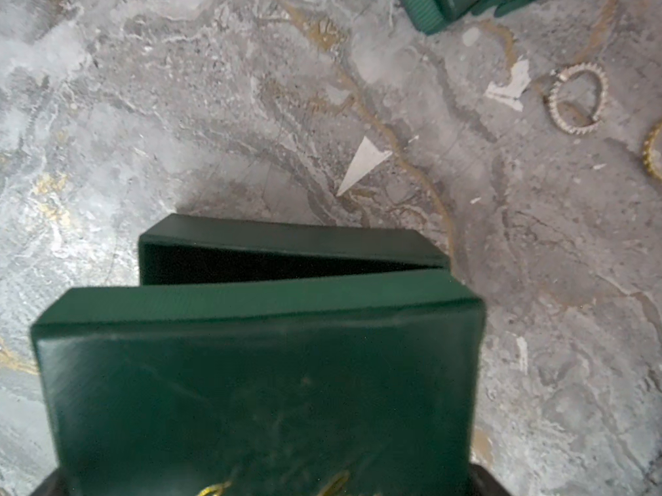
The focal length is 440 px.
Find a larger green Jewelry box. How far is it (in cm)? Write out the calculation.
Position in the image: (261, 405)
Endpoints: (51, 427), (470, 427)
Size in pixels = 470 − 51 = 419 px
Actual size ≈ 7.8 cm
Depth = focal length × actual size ÷ size in pixels = 440 × 7.8 ÷ 419 = 8.2 cm
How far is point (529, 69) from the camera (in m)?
0.132
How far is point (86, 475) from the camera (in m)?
0.081
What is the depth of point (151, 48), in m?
0.136
